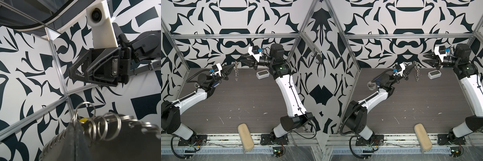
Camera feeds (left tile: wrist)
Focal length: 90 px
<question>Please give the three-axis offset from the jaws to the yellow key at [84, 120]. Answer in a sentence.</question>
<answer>Your fingertips get to the yellow key at [84, 120] if you move the hand 12 mm to the right, 7 mm up and 4 mm forward.</answer>
